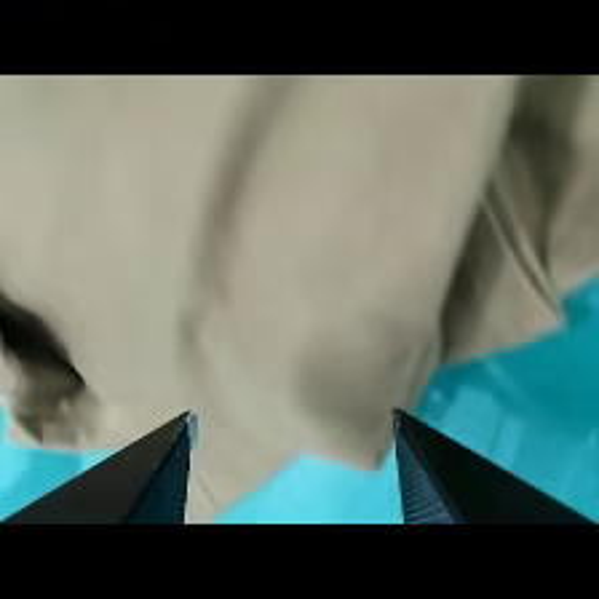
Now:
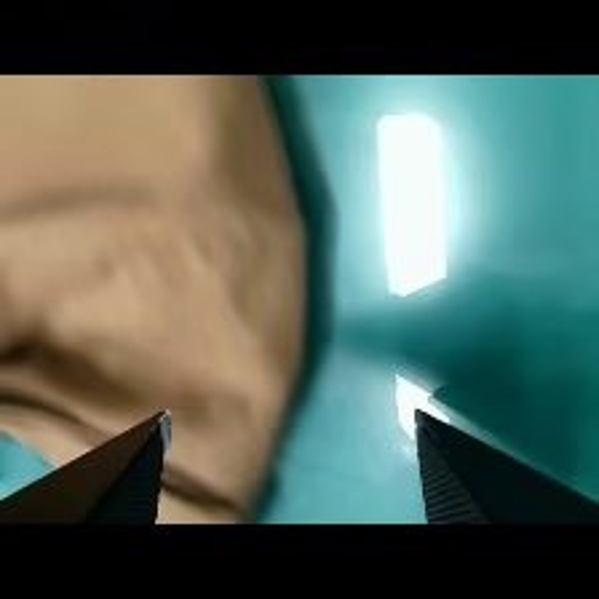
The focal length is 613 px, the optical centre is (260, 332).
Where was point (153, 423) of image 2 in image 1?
on the gripper
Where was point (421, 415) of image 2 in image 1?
on the gripper
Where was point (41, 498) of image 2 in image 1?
on the gripper
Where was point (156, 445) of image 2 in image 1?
on the gripper
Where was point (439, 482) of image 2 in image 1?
on the gripper
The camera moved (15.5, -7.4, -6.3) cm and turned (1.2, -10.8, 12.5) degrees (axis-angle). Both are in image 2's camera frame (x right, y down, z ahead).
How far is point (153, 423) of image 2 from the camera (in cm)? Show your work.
Match in image 1: it moves with the camera, so can't triangulate
Depth: about 15.7 cm
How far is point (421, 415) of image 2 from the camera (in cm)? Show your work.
Match in image 1: it moves with the camera, so can't triangulate
Depth: about 16.0 cm
